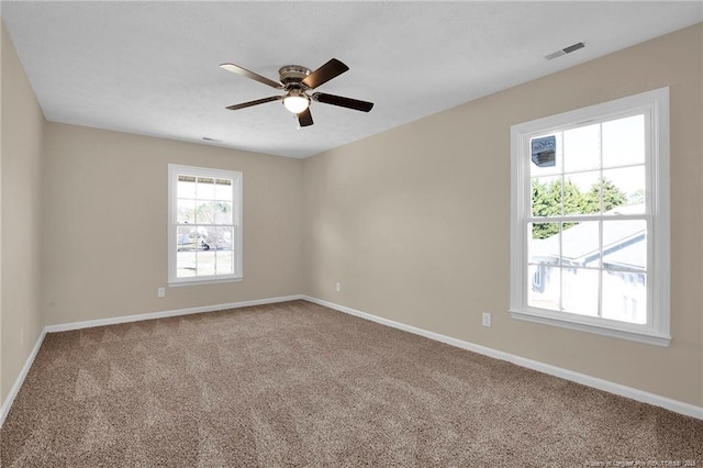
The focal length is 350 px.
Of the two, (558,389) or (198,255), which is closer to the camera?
(558,389)

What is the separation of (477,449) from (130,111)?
4.50 m

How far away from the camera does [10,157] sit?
252 centimetres

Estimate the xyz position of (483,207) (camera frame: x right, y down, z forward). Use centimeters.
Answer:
(133, -27, 355)

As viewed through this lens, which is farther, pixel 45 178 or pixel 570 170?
pixel 45 178

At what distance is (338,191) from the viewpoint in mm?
5582

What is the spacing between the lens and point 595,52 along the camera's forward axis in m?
2.68

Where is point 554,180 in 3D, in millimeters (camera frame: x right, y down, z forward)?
(1781, -468, 3117)

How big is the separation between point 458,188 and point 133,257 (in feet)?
14.1

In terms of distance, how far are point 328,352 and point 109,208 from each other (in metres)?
3.49

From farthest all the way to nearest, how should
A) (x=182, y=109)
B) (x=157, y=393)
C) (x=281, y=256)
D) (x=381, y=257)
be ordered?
(x=281, y=256)
(x=381, y=257)
(x=182, y=109)
(x=157, y=393)

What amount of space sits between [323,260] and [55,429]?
13.2 feet

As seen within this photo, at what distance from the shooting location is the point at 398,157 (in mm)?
4523

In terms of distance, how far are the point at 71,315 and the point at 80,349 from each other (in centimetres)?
106

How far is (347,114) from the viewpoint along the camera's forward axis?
407 centimetres

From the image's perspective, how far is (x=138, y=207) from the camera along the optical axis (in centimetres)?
486

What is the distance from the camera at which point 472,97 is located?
3559 millimetres

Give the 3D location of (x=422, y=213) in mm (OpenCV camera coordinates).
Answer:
(838, -240, 4195)

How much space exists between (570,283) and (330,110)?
9.53 feet

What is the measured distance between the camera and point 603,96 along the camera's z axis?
108 inches

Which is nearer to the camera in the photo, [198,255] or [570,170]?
[570,170]

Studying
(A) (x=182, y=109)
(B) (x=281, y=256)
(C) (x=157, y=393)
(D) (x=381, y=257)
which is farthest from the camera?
(B) (x=281, y=256)

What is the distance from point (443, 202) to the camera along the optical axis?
3.96 metres
